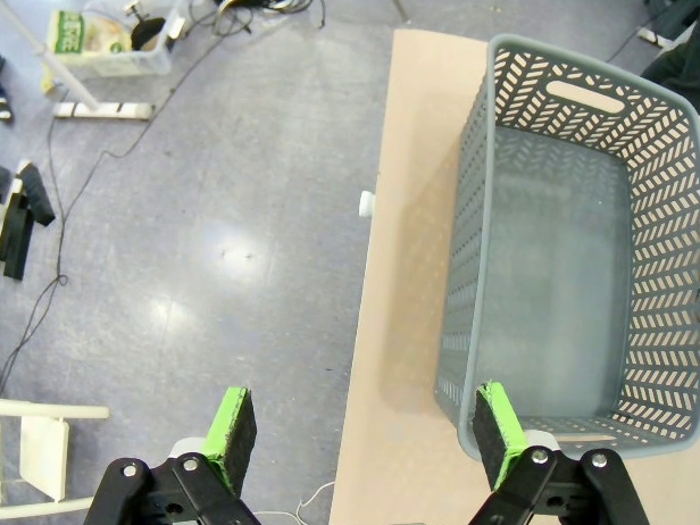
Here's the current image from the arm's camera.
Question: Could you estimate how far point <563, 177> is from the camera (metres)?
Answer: 0.38 m

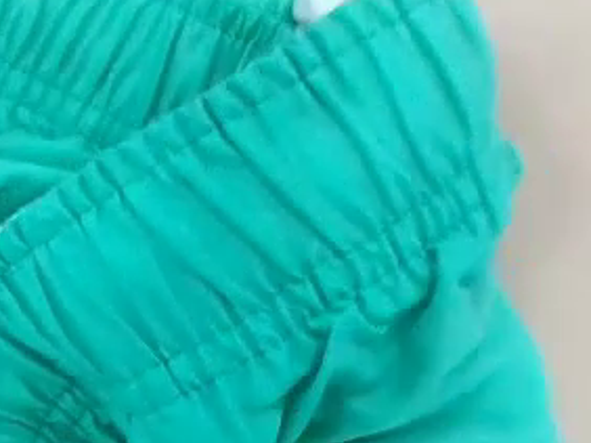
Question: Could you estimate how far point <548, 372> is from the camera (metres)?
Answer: 0.20 m

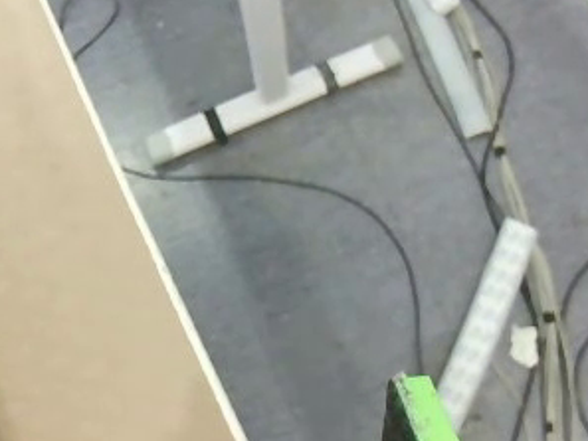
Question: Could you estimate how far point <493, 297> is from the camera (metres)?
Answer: 1.19 m

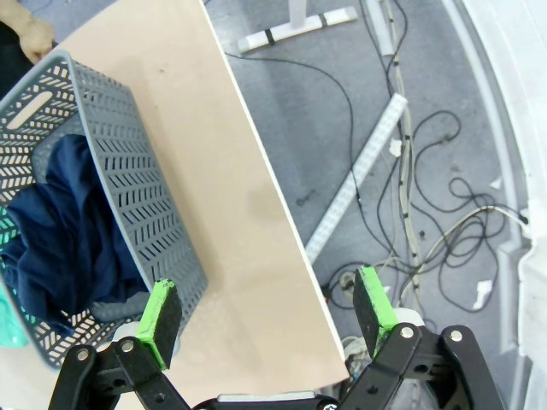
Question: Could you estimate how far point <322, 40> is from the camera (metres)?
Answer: 1.12 m

